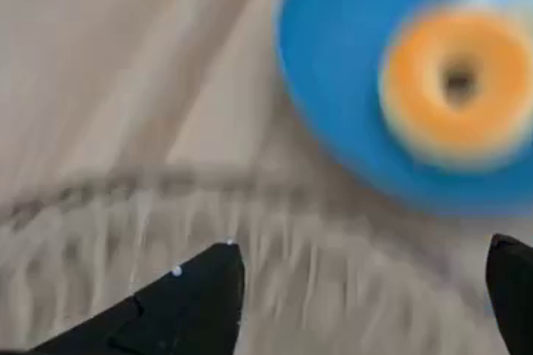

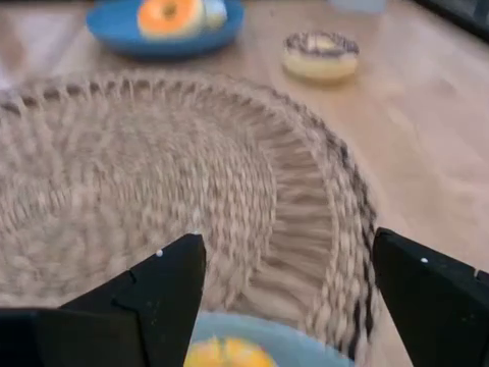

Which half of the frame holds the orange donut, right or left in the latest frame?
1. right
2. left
2
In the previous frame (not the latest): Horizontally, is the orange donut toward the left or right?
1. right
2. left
1
